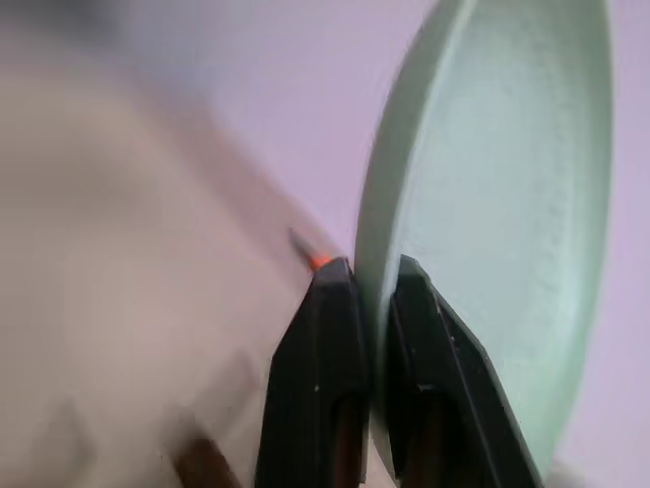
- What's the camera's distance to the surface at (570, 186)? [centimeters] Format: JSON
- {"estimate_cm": 19.2}
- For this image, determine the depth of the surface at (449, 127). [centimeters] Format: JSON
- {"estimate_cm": 12.2}
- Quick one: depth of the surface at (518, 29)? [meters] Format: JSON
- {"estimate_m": 0.132}
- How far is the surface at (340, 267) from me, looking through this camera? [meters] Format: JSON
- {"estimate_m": 0.082}
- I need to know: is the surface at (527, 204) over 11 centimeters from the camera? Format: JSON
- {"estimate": true}
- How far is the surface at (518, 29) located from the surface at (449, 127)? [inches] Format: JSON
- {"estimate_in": 1.8}
